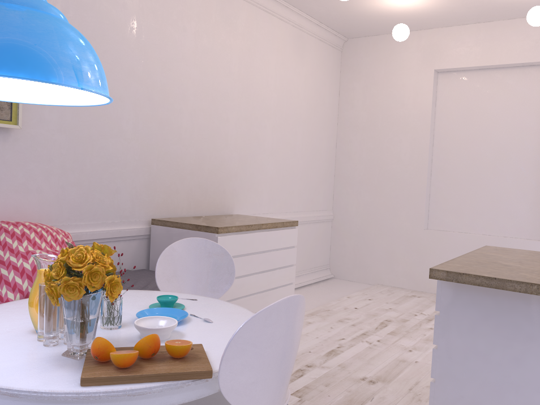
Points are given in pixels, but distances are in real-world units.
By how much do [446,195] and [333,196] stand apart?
1.35m

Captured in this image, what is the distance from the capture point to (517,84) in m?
5.17

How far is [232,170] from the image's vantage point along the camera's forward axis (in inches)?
180

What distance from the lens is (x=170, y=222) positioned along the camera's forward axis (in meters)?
3.65

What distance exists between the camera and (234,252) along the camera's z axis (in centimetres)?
355

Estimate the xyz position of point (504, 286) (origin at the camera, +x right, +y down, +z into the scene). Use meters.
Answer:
(0.94, 0.33, 1.99)

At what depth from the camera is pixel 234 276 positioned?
110 inches

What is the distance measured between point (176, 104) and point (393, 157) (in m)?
2.86

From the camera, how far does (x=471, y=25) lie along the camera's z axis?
529 cm

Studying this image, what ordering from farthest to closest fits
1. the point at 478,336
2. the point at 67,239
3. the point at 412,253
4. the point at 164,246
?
the point at 412,253, the point at 164,246, the point at 67,239, the point at 478,336

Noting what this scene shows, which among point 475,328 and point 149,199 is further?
point 149,199

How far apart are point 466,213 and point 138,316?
14.7 feet

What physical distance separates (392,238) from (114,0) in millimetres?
3892

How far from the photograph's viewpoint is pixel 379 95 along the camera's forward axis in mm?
5886

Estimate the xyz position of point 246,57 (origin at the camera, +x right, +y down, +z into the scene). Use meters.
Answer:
(-0.22, -1.34, 4.62)

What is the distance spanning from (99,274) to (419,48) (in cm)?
507

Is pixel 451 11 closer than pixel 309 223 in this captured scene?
Yes

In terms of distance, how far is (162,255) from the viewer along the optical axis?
2672 mm

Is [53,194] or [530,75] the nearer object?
[53,194]

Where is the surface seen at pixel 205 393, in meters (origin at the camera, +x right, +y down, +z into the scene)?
(-0.19, 0.55, 1.46)

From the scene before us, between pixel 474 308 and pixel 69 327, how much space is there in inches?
64.5

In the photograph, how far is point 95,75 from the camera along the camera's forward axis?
1.45 meters

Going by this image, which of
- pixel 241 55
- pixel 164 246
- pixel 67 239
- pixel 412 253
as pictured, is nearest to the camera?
pixel 67 239
